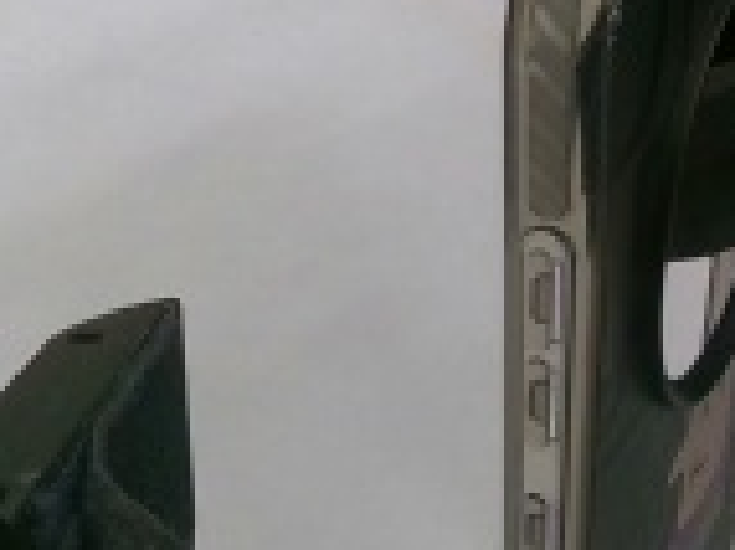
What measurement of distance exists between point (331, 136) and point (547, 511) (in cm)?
24.7

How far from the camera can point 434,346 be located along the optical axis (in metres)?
0.311

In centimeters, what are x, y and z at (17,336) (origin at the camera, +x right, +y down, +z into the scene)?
(-8.6, 1.6, 28.1)

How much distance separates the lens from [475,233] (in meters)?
0.345

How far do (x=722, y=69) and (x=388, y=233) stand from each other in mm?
194

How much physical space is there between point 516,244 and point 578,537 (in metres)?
0.036

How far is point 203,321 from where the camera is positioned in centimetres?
29.8

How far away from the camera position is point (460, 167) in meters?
0.363

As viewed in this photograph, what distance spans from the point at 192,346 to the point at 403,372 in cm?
5.7

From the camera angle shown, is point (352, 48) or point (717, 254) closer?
point (717, 254)

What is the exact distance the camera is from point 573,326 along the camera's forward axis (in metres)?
0.113

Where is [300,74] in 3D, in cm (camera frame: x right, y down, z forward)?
(-2.1, -6.5, 37.3)

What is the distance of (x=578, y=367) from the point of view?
115mm

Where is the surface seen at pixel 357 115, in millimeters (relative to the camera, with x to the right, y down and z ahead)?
(-3, -51, 366)

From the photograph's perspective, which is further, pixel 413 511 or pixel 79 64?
pixel 79 64

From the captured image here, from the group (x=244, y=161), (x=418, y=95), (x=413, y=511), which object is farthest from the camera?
(x=418, y=95)

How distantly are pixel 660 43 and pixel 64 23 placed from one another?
0.281m

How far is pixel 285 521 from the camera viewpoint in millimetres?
265

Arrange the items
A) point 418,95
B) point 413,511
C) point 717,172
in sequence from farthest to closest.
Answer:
point 418,95 → point 413,511 → point 717,172

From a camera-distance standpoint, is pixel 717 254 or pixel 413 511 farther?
pixel 413 511

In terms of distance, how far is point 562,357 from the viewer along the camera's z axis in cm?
11.4

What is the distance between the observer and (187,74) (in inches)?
14.14

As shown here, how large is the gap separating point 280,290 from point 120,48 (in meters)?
0.103
